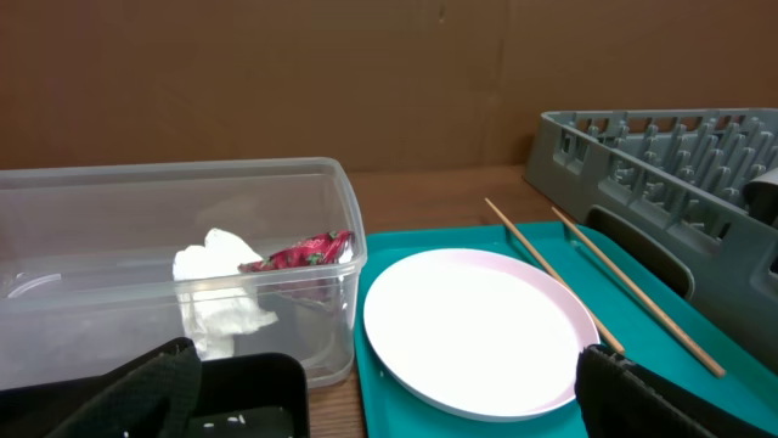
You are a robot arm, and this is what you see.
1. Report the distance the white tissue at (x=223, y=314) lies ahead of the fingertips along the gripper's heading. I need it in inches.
About 4.6 in, forward only.
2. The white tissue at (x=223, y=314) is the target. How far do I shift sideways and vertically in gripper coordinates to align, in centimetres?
Shift 10.1 cm to the left and 8.4 cm down.
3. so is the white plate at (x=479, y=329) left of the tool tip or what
no
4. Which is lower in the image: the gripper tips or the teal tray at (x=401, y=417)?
The teal tray at (x=401, y=417) is lower in the image.
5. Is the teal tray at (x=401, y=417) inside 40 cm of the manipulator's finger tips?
yes
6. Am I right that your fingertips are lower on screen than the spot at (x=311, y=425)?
No.
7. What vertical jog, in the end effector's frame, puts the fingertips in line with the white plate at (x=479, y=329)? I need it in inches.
The TCP, moving up or down in the gripper frame to center on the white plate at (x=479, y=329), needs to go 6.1 in down.
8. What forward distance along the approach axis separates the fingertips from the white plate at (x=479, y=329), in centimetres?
18.7 cm more.
